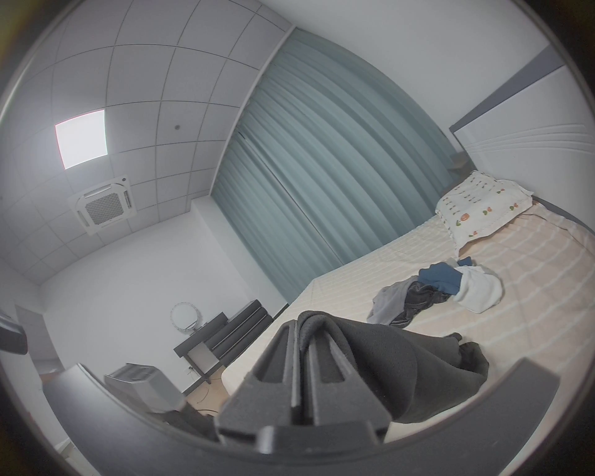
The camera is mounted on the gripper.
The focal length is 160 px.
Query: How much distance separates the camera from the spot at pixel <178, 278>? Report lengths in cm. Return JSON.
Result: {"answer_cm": 251}
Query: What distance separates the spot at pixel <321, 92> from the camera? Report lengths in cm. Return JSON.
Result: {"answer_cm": 132}
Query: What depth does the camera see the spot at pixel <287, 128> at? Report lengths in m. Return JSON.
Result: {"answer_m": 1.70}
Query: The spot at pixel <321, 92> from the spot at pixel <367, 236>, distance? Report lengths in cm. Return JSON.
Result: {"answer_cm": 165}
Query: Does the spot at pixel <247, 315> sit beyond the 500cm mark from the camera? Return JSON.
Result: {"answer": false}
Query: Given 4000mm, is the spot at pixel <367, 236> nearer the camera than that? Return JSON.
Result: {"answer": true}
